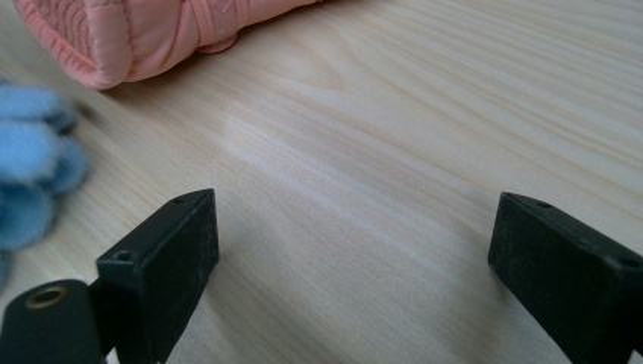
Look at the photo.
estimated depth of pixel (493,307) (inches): 4
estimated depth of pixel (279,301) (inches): 4
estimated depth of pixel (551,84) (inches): 5
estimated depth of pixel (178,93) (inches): 5
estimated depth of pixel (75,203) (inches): 4
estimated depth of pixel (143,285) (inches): 2
